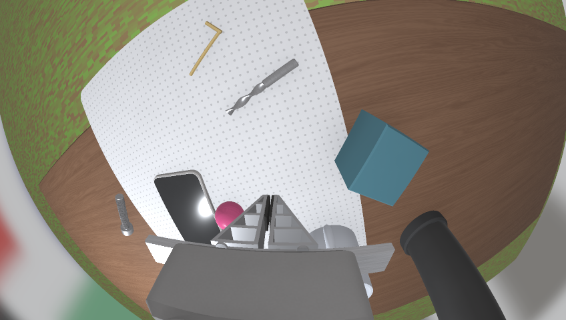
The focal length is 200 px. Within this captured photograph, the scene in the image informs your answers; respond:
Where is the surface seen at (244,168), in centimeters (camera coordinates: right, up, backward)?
(-4.4, -1.0, -23.0)

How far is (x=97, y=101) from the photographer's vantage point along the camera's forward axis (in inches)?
7.56

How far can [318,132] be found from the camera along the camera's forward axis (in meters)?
0.210

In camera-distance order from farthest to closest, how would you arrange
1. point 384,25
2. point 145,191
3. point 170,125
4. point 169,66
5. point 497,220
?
point 497,220
point 145,191
point 170,125
point 169,66
point 384,25

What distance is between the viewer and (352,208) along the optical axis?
252mm

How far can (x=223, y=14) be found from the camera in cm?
15.9

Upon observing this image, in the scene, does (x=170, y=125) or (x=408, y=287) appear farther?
(x=408, y=287)

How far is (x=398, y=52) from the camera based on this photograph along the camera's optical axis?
0.558 feet

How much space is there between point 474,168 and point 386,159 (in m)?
0.236

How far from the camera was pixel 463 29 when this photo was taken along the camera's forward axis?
0.144 m

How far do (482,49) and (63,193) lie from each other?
0.843 m

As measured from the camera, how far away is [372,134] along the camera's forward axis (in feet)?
0.522

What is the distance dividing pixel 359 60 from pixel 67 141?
6.899ft

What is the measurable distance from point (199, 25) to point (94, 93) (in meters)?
0.188

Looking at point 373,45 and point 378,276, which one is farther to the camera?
point 378,276

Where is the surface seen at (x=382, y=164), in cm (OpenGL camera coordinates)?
(8.3, -0.4, -15.5)

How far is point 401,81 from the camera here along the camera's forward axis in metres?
0.183

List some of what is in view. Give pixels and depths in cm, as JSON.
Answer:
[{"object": "block", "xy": [378, 159], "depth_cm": 15.4}, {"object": "bolt", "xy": [123, 213], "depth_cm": 25.1}, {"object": "phone", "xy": [188, 205], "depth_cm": 24.6}, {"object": "ball", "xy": [227, 213], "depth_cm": 22.0}, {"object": "hex key", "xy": [208, 47], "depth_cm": 17.0}]
